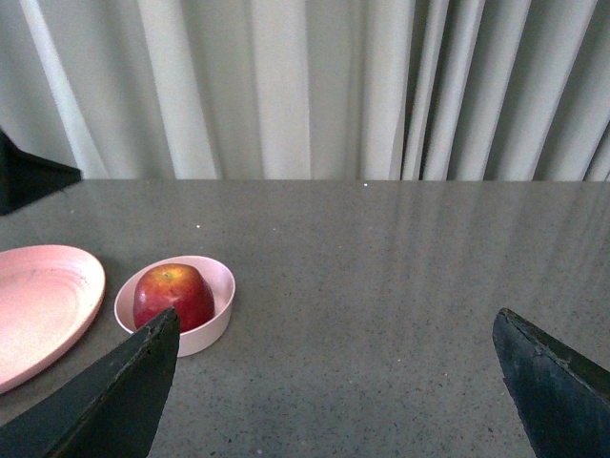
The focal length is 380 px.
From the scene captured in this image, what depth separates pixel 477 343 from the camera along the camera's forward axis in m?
0.388

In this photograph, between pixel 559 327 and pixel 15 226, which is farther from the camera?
pixel 15 226

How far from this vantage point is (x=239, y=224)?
22.89 inches

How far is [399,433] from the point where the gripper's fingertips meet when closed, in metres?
0.262

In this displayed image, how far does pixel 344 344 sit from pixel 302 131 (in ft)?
1.299

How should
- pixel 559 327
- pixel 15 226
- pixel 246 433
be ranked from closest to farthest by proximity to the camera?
pixel 246 433 → pixel 559 327 → pixel 15 226

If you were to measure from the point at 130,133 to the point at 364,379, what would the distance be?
1.967 ft

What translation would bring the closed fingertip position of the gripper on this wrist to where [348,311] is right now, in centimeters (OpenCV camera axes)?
(4.0, 6.5, 32.5)

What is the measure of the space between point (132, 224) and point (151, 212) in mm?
41

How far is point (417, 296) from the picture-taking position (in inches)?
17.60

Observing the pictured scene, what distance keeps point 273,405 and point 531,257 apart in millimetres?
399

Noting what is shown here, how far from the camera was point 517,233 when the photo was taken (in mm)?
562

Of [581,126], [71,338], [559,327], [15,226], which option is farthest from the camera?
[581,126]

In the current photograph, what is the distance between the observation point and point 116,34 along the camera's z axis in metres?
0.603

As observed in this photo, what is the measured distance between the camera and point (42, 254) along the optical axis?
1.596 feet

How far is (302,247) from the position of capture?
1.737 feet

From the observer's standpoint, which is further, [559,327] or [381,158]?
[381,158]

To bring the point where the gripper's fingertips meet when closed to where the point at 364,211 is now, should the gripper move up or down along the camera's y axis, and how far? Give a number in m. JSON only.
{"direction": "up", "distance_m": 0.059}

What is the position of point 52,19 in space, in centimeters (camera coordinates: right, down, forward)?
(-37.3, -31.6, 55.6)

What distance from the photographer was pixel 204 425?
31.6cm

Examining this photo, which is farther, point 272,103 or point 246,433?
point 272,103

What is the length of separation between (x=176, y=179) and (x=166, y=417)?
49.7 cm

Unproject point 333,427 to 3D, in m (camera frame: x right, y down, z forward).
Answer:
(0.023, 0.162, 0.314)

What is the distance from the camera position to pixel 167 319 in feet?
0.304

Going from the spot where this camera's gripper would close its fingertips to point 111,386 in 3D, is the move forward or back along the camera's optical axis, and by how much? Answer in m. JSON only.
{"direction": "back", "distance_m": 0.030}

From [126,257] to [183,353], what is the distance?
0.207m

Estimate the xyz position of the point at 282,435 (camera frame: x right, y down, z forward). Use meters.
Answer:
(-0.019, 0.165, 0.309)
